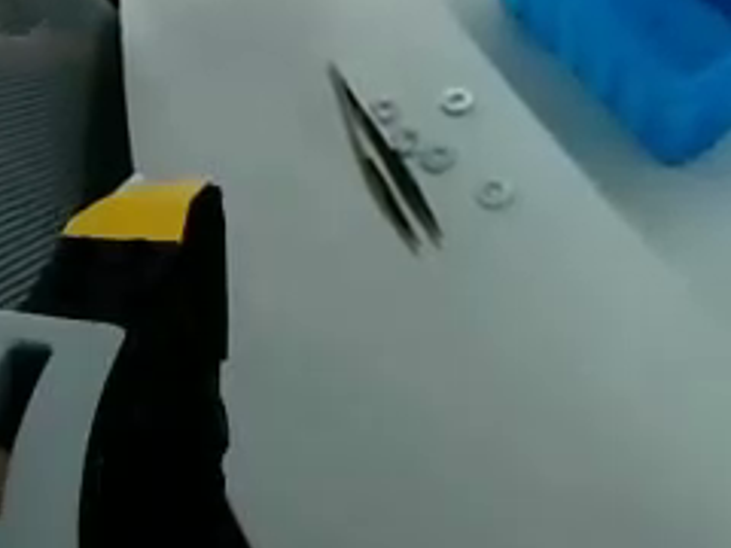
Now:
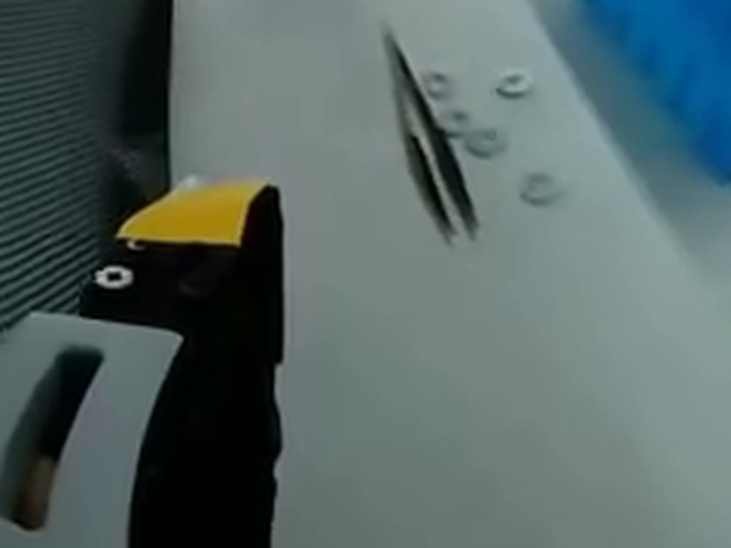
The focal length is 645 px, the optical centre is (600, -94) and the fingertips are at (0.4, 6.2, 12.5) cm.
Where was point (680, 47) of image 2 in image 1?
[610, 49]
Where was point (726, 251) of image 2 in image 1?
[675, 233]
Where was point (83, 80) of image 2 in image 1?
[46, 155]
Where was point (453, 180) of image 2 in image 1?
[412, 195]
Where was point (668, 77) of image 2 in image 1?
[601, 78]
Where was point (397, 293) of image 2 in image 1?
[370, 306]
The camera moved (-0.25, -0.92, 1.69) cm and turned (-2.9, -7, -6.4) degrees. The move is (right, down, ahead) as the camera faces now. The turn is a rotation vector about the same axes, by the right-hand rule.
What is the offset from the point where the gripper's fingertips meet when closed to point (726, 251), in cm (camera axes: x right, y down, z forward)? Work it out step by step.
Match in image 1: (675, 233)
Lens distortion: too large to triangulate
Depth by eye ≈ 21.2 cm
Right of the camera ≈ 4.7 cm
Down from the camera ≈ 12.8 cm
Offset = (right, down, depth) − fingertips = (4.7, 12.8, 21.2) − (0.4, 6.2, 12.5) = (4.3, 6.6, 8.7) cm
Between the fingers? no
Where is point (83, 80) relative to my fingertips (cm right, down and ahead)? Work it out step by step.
Match in image 1: (46, 155)
Lens distortion: too large to triangulate
Depth by eye ≈ 22.4 cm
Right of the camera ≈ -24.4 cm
Down from the camera ≈ 8.3 cm
Offset = (right, down, depth) − fingertips = (-24.4, 8.3, 22.4) − (0.4, 6.2, 12.5) = (-24.8, 2.1, 9.9) cm
Between the fingers? no
